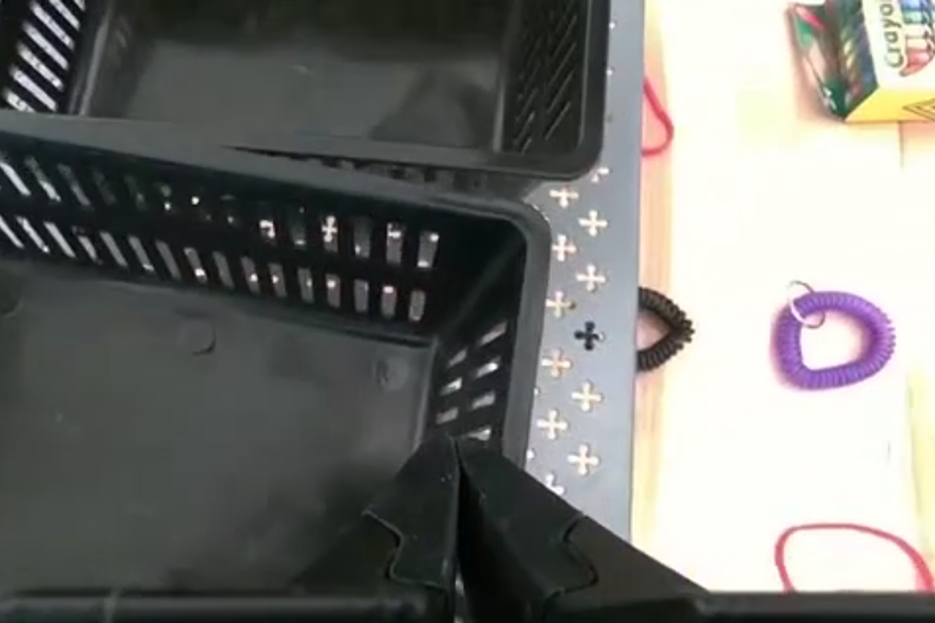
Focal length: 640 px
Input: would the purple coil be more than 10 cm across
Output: no
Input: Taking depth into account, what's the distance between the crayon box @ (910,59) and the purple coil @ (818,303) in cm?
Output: 12.6 cm
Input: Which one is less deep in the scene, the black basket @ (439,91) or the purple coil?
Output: the black basket
